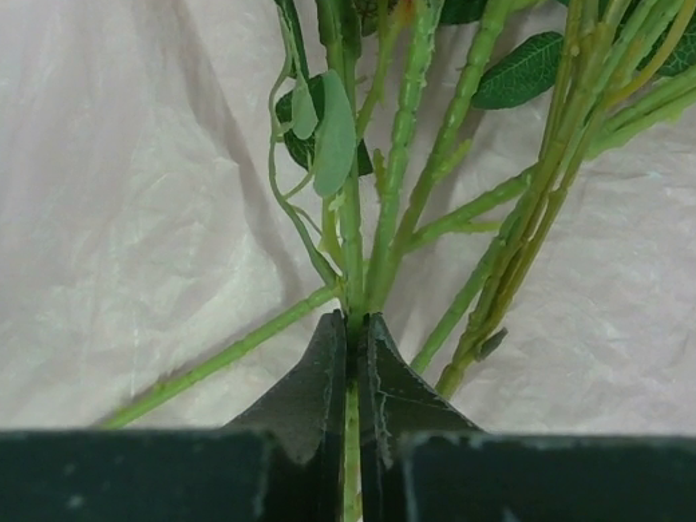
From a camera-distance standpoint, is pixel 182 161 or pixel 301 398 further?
pixel 182 161

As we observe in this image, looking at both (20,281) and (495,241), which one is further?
(20,281)

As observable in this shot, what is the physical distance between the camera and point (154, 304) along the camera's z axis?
7.79 inches

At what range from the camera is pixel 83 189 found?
0.642 feet

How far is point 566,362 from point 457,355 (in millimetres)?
43

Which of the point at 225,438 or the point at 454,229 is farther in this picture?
the point at 454,229

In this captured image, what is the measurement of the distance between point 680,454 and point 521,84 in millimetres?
148

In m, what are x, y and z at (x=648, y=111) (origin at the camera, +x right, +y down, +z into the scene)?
(0.085, -0.042, 0.161)

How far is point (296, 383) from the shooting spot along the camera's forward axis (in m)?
0.097

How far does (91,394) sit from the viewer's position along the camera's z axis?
20.5cm

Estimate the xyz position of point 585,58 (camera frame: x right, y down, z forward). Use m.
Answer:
(0.056, -0.048, 0.134)

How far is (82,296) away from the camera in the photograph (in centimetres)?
20.0

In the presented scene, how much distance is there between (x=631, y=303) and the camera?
17.9 cm

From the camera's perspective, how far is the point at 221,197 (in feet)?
0.627

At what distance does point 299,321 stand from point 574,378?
0.090 meters

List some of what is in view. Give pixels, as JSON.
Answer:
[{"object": "flowers", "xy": [414, 86]}]

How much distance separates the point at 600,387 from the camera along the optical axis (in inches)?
7.15

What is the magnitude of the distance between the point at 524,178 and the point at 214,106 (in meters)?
0.100
